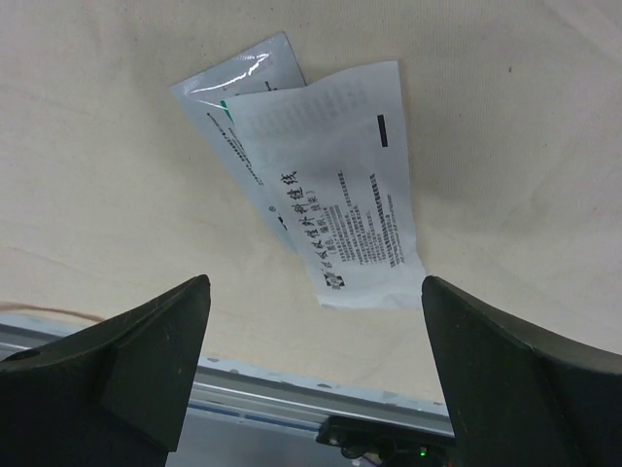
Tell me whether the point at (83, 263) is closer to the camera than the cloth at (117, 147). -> No
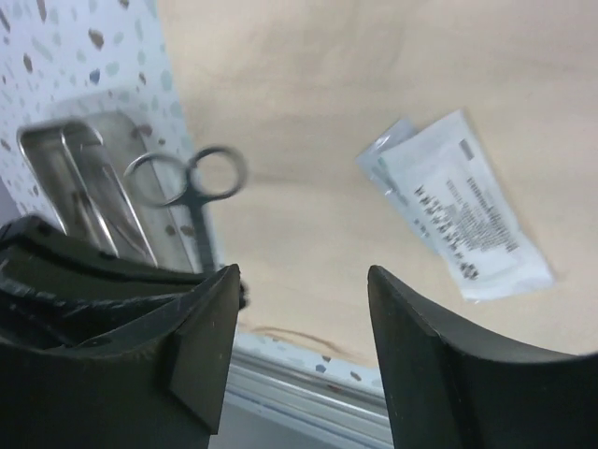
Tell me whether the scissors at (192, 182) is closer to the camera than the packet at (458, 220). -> No
